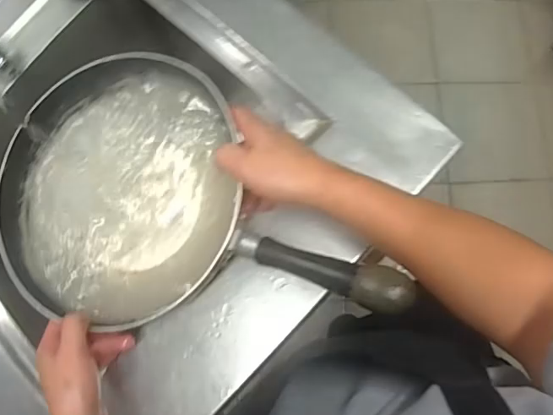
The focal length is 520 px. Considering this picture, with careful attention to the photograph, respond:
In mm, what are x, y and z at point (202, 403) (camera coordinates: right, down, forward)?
(-81, 203, 515)

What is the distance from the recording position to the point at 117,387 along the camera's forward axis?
1.767 ft

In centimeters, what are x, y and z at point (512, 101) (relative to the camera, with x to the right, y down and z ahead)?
(68.5, -32.1, 139.6)

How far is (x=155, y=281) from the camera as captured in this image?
54.6 centimetres

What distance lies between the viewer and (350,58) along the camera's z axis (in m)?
0.567

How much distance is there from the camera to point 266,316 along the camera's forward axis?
524 mm

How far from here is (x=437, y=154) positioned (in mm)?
538

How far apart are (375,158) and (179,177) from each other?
21.0 cm

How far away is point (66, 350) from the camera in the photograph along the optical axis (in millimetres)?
432

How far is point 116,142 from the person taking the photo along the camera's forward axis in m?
0.573

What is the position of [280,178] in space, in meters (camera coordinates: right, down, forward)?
(0.003, -0.024, 0.443)

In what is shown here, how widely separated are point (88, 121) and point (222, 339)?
0.292 meters

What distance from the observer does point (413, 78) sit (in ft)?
4.785

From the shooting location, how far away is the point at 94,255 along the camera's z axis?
1.780 ft
